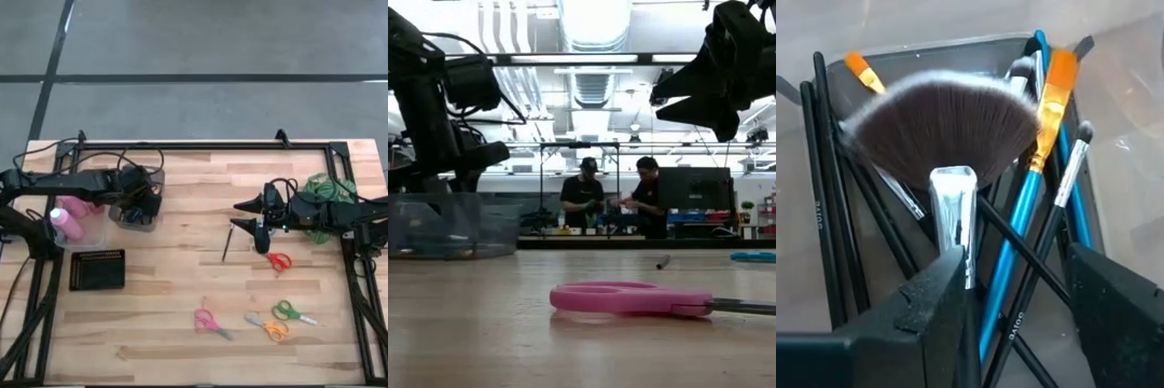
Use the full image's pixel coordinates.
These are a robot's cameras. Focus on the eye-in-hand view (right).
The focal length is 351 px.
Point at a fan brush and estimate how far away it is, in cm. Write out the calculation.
Position in the image: (938, 136)
Edges: (843, 133), (1039, 125)
Size in the image = sqrt((1039 - 843)^2 + (133 - 125)^2) = 196 px
True size ≈ 7.2 cm
Distance = focal length * true size / size in the image = 351 * 7.2 / 196 = 12.9 cm
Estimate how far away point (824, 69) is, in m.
0.145
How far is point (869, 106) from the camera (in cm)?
12.3
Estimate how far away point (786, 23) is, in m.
0.151
